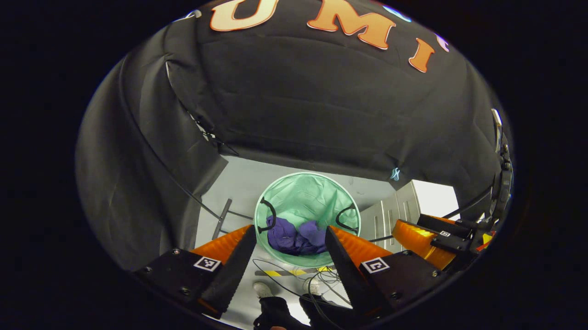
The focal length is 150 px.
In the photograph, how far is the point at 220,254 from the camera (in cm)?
7.5
